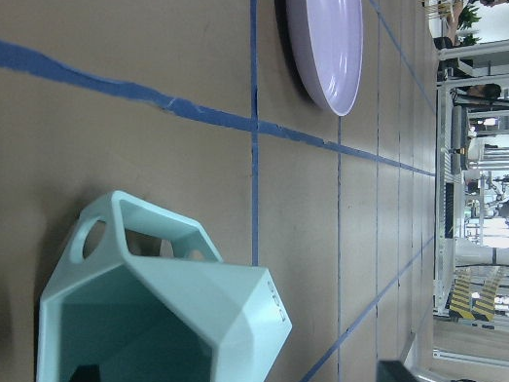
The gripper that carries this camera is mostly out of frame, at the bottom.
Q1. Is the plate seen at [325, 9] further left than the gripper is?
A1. No.

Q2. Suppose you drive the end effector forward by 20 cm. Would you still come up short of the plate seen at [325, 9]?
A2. Yes.

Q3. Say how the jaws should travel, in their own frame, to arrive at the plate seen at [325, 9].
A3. 11.8 cm right, 23.4 cm up, 35.1 cm forward.

